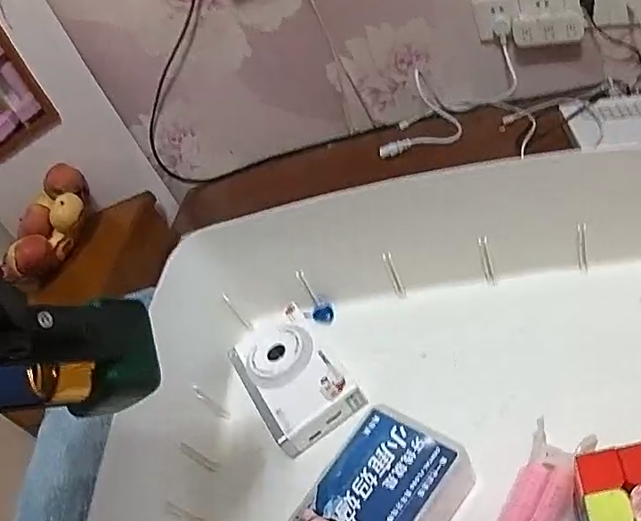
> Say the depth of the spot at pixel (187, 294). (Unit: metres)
0.337 metres
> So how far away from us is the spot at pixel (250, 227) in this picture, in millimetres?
334 millimetres
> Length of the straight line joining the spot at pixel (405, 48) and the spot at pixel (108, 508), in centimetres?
95.5 centimetres
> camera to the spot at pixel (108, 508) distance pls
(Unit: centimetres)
23.4 centimetres
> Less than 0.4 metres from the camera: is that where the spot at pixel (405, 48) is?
no
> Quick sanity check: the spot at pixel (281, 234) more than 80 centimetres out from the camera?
no
